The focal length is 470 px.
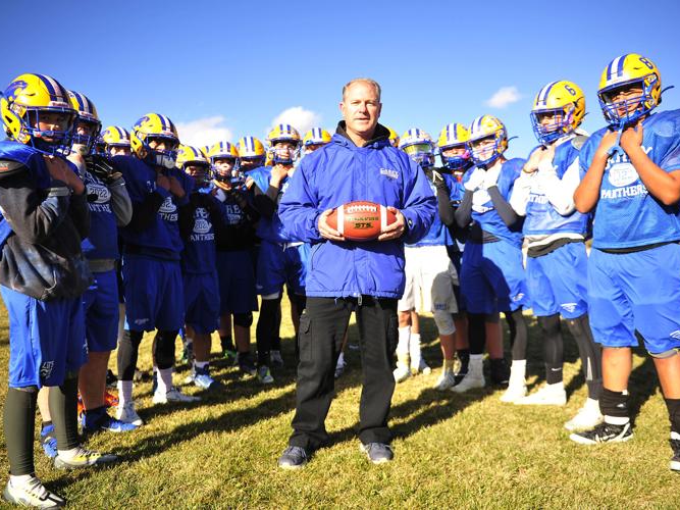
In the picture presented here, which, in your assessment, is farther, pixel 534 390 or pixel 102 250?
pixel 534 390

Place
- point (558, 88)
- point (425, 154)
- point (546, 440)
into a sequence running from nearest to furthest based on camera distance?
1. point (546, 440)
2. point (558, 88)
3. point (425, 154)

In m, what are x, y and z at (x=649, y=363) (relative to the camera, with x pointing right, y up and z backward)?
(4.66, -1.63, -6.87)

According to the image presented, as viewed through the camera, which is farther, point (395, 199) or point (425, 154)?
point (425, 154)

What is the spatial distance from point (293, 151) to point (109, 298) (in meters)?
3.79

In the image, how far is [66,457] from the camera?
3.61 metres

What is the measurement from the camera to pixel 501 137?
575 cm

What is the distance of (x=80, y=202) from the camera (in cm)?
345

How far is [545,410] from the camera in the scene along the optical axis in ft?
16.2

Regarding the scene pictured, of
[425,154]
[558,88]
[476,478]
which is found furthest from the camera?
[425,154]

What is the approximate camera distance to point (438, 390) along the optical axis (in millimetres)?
5758

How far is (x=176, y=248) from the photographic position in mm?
5214

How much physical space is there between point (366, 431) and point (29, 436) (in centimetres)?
241

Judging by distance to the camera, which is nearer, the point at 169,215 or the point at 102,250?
the point at 102,250

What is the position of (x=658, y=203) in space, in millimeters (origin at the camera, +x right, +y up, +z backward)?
(2394, 387, -3442)

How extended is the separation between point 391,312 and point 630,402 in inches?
130

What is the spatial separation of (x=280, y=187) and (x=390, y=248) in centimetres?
332

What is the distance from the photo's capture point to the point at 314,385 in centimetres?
370

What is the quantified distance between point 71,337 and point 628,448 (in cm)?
452

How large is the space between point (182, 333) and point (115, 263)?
3.28 metres

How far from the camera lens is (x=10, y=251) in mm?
3125

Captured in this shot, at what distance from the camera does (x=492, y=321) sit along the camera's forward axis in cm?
592

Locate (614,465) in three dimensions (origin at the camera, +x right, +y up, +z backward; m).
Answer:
(2.13, -1.63, -3.56)
